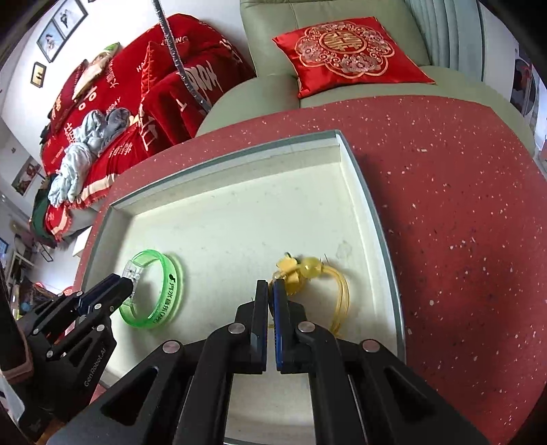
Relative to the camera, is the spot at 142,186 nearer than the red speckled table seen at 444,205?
No
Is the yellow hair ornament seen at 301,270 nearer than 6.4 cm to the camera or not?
No
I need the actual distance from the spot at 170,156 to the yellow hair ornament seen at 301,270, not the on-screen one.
28.4 cm
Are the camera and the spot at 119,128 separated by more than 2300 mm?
No
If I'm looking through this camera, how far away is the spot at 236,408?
10.2 cm
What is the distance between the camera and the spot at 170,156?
29.7 cm
